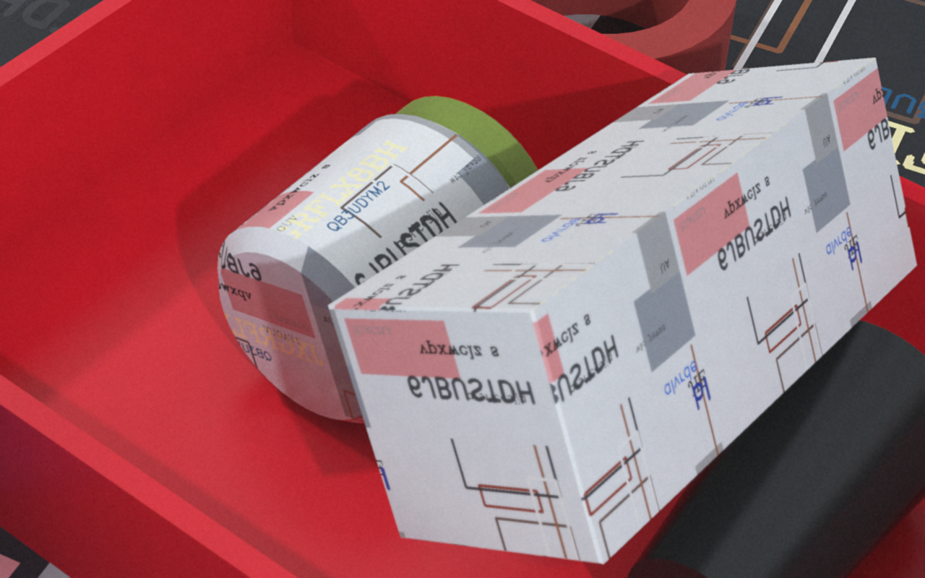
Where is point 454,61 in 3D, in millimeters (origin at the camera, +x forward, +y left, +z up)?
(710, 3, 90)

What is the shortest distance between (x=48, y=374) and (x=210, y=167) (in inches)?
4.73

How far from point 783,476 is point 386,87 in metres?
0.285

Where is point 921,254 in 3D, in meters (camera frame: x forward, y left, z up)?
(0.615, -0.157, 0.012)

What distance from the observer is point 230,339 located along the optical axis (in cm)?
64.8

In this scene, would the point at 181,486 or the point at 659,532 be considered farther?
the point at 181,486

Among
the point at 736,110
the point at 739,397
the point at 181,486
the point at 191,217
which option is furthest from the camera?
the point at 191,217

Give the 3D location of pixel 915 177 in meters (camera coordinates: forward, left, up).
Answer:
(0.723, -0.183, 0.045)

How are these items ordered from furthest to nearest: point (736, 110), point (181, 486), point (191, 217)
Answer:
point (191, 217) > point (181, 486) > point (736, 110)

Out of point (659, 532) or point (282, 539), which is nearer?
point (659, 532)

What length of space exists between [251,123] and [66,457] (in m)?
0.241

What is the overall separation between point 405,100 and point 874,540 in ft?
0.957

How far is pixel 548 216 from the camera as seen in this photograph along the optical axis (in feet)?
1.677

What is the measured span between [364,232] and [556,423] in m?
0.144

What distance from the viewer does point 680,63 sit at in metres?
0.703

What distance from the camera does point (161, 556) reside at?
52.1cm

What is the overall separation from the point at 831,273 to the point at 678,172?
2.80 inches

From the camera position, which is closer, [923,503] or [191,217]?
[923,503]

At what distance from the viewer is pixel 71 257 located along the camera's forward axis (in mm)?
675

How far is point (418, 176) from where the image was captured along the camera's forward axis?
59.4 cm

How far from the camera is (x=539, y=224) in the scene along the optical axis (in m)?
0.507

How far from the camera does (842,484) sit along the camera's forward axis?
21.08 inches

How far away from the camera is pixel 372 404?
0.494 metres
